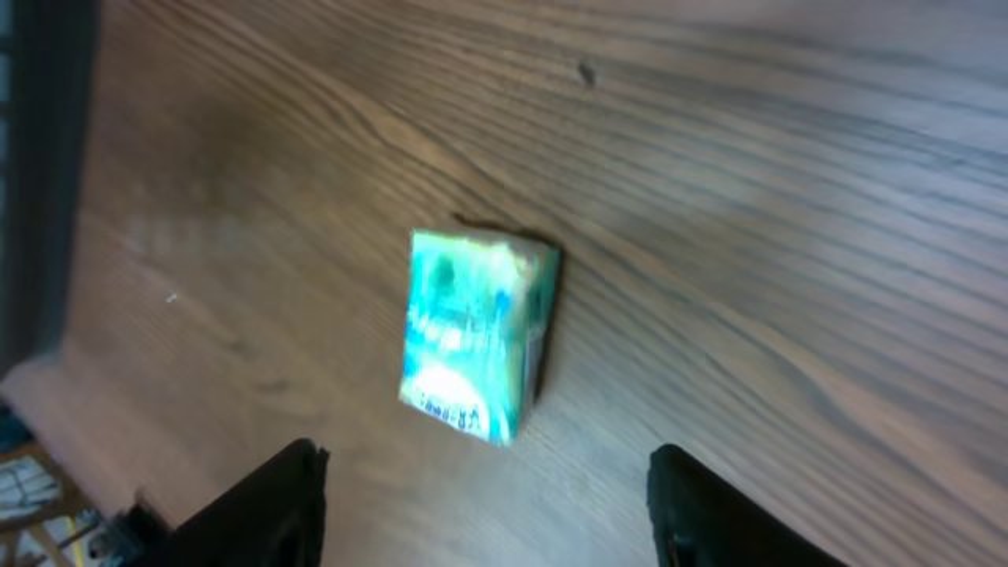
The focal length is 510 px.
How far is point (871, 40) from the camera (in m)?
0.140
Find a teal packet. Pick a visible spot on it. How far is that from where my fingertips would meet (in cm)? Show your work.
Where the fingertips would meet: pixel (498, 469), depth ≈ 9.5 cm
Teal packet: pixel (481, 270), depth ≈ 18.0 cm
Forward = object depth - fingertip depth = 18.0 - 9.5 = 8.5 cm
Right of the fingertips ≈ -0.6 cm
Down from the fingertips ≈ -3.9 cm
Distance = sqrt(forward^2 + right^2 + down^2) = sqrt(8.5^2 + (-0.6)^2 + (-3.9)^2) = 9.4 cm
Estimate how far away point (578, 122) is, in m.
0.182
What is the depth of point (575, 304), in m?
0.196
